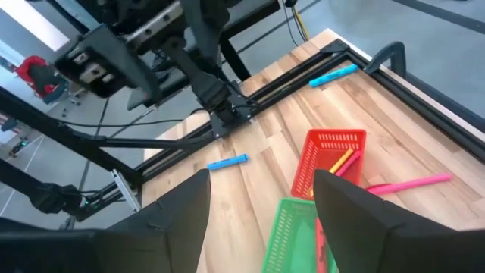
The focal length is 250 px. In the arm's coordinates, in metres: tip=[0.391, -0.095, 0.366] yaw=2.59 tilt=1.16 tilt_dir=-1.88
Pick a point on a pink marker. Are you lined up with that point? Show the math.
Pink marker: at (410, 183)
Spot straight below the gripper: below the image
Offset right in the image ≈ 0.116 m
Offset up in the image ≈ 0.166 m
Image right, in the arm's axes = (cos(yaw), sin(yaw)) = (cos(2.59), sin(2.59)) = (-0.852, 0.524)
Image up, in the arm's axes = (-sin(yaw), cos(yaw)) = (-0.524, -0.852)
Move = offset right × image right + offset up × image up = 0.116 × (-0.852, 0.524) + 0.166 × (-0.524, -0.852) = (-0.186, -0.081) m
Target = tip + move = (0.391, -0.095) + (-0.186, -0.081) = (0.205, -0.176) m
Length of the move = √((-0.186)² + (-0.081)²) = 0.203 m
Lined up (within 0.02 m)? 0.203 ≥ 0.02, so no
